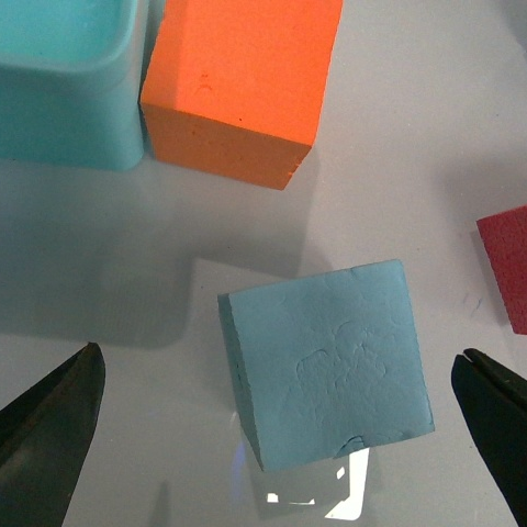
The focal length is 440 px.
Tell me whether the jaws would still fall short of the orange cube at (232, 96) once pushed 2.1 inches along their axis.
yep
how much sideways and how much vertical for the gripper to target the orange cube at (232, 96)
left by 0.4 inches and up by 1.8 inches
